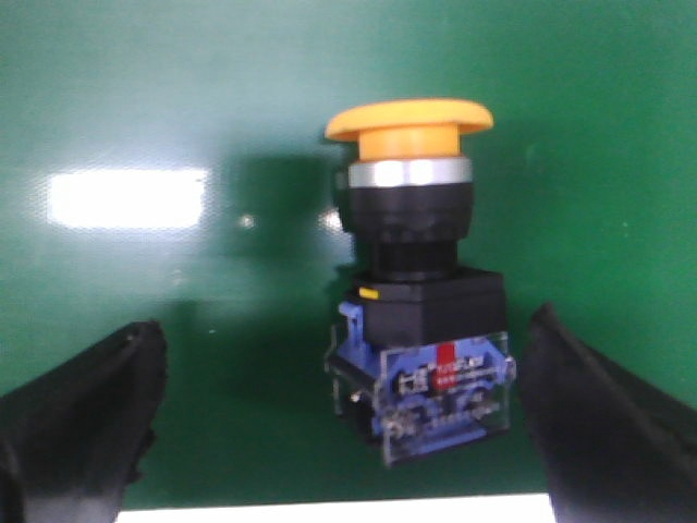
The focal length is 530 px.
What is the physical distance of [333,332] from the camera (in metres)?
0.14

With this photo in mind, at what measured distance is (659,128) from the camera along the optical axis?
5.95 inches

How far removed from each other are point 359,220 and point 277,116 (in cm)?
4.0

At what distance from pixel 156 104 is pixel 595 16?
0.12 meters

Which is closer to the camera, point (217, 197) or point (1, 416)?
point (1, 416)

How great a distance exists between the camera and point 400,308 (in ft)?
0.38

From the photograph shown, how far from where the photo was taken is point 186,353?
143 millimetres

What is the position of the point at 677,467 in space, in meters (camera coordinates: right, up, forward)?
(0.039, -0.027, 0.064)

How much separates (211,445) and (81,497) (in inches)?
2.71

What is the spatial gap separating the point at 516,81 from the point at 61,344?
5.49 inches

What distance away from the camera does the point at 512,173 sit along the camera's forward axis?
14.8cm

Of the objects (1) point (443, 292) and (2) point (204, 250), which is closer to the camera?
(1) point (443, 292)

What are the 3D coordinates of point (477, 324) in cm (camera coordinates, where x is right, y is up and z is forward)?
(2.8, -1.9, 11.9)

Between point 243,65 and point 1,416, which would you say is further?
point 243,65

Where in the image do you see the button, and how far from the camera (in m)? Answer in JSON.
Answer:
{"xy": [417, 283], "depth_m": 0.115}

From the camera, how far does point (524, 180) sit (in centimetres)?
14.9

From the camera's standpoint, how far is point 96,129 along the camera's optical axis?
0.447 feet

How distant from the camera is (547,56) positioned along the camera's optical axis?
0.480 feet
